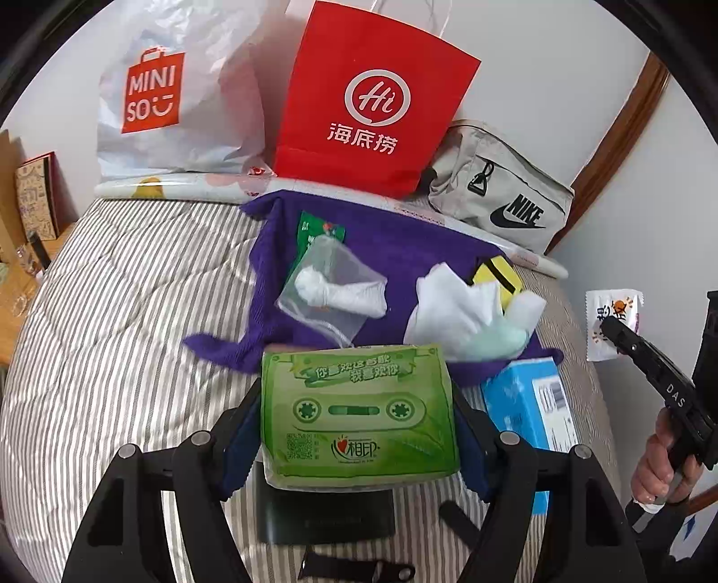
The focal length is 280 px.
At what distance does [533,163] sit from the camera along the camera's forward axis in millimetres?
363

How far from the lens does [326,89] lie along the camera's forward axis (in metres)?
0.260

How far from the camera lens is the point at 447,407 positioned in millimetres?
92

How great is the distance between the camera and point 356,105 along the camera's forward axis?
11.10 inches

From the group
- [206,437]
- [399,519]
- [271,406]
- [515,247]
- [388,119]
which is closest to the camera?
[206,437]

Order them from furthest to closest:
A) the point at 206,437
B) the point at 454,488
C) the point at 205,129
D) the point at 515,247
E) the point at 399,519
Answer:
the point at 515,247, the point at 205,129, the point at 454,488, the point at 399,519, the point at 206,437

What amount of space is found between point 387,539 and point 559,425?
0.642ft

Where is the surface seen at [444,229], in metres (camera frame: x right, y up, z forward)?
(0.127, 0.115, 0.361)

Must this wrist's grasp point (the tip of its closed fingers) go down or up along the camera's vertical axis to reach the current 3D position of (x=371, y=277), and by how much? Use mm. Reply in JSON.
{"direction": "up", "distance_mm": 71}

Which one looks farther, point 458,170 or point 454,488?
point 458,170

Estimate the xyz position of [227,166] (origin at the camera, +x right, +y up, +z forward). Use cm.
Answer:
(-16.1, 18.4, 28.7)

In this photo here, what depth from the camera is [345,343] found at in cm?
24.0

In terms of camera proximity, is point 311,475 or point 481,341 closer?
point 311,475

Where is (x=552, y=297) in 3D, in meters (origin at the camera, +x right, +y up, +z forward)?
(0.408, 0.031, 0.464)

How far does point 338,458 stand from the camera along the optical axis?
0.276 feet

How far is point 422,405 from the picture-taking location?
0.092 metres

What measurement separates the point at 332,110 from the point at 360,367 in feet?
1.111

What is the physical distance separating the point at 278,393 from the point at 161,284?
21.2cm

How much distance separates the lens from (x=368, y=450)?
85 millimetres

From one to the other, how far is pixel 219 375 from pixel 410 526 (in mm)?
202

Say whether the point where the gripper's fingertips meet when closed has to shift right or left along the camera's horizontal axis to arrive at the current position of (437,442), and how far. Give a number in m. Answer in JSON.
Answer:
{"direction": "right", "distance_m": 0.029}

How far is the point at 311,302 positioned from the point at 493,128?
1.327 ft

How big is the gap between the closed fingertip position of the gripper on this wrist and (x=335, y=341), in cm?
10.9

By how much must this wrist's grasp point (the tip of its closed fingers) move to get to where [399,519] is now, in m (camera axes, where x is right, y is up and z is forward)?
(0.037, -0.134, 0.045)

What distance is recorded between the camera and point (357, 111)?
0.291m

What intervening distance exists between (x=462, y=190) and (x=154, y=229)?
0.443 meters

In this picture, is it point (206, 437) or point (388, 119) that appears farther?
point (388, 119)
